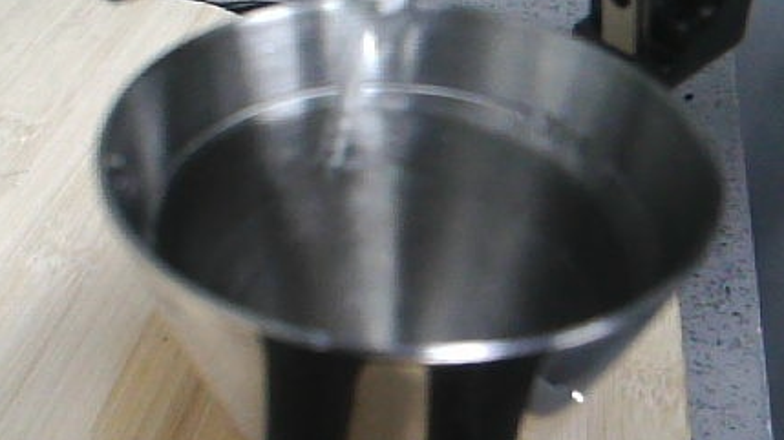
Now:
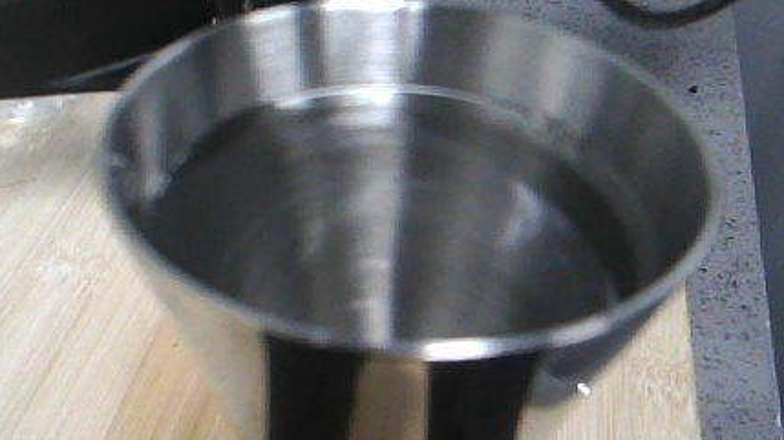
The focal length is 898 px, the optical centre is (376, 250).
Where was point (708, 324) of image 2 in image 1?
[700, 329]
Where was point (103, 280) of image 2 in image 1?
[93, 272]
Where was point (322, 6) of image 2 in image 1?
moved
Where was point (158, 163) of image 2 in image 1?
moved
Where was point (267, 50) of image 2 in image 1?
moved
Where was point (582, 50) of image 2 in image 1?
moved
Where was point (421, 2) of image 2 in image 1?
moved
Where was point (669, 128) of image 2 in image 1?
moved
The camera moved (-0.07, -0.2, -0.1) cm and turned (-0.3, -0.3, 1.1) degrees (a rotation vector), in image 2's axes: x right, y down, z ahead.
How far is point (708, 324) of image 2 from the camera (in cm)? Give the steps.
Match in image 1: (700, 329)
Lens distortion: small
Corrected for the turn = (700, 329) rotated by (0.3, 0.3, -1.1) degrees = (707, 318)
Parallax in y = 318 - 324 = -6 px, too small to triangulate
Depth by eye: about 28.1 cm
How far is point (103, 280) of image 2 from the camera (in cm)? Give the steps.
Match in image 1: (93, 272)
Lens distortion: small
Corrected for the turn = (93, 272) rotated by (0.3, 0.3, -1.1) degrees = (99, 273)
Parallax in y = 273 - 280 = -7 px, too small to triangulate
Depth by eye: about 24.4 cm
